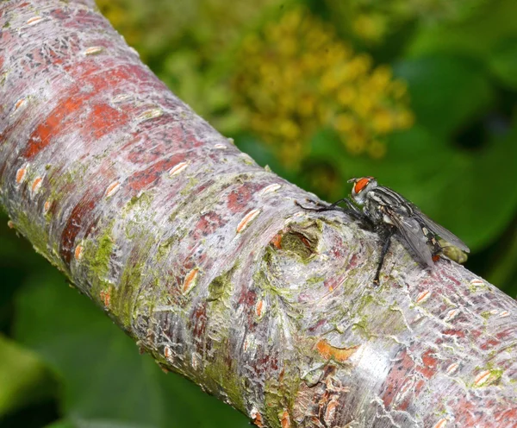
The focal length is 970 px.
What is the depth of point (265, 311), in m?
0.07
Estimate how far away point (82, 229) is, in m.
0.08
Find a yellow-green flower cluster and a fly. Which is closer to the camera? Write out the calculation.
Yellow-green flower cluster: at (316, 90), depth ≈ 16.1 cm
Fly: at (395, 222), depth ≈ 8.0 cm
Comparison: 8.0 < 16.1
Answer: fly
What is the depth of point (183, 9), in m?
0.17
